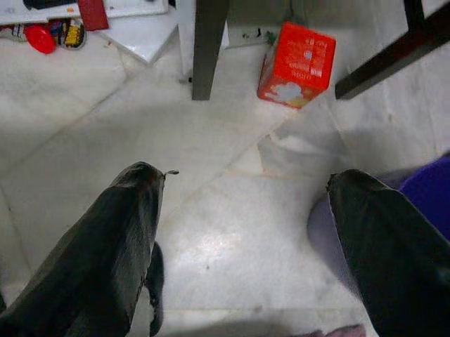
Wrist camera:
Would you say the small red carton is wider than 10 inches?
No.

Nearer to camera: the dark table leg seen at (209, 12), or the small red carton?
The dark table leg.

